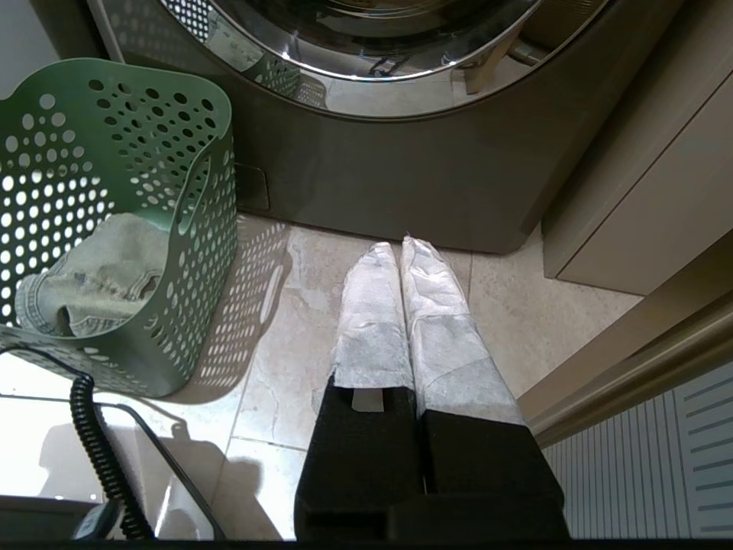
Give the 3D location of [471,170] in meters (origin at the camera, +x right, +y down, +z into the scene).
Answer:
(0.148, -0.150, 0.703)

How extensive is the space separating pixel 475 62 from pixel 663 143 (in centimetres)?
25.9

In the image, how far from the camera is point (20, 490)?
1.468 ft

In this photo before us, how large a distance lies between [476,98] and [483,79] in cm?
2.7

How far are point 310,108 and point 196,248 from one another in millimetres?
232

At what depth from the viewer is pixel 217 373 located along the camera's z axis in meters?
0.75

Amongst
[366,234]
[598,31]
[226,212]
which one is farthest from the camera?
[366,234]

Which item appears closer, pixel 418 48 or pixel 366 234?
pixel 418 48

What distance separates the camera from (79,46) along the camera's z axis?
2.229ft

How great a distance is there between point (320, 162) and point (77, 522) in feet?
1.73

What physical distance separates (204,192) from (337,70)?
0.698 feet

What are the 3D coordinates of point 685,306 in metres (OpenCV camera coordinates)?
(0.202, 0.020, 0.314)

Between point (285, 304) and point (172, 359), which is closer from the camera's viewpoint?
point (172, 359)

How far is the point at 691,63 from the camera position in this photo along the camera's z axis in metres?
0.54

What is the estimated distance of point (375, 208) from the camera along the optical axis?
80.8cm

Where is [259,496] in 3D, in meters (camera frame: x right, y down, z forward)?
(-0.149, 0.305, 0.672)

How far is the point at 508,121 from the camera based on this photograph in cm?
61.8

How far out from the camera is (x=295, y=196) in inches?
32.10

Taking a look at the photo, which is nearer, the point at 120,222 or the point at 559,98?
the point at 559,98

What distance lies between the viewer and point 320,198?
0.81 metres

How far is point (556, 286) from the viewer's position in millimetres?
886

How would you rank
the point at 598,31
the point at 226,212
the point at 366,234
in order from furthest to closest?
the point at 366,234, the point at 226,212, the point at 598,31

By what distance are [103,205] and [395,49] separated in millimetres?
533
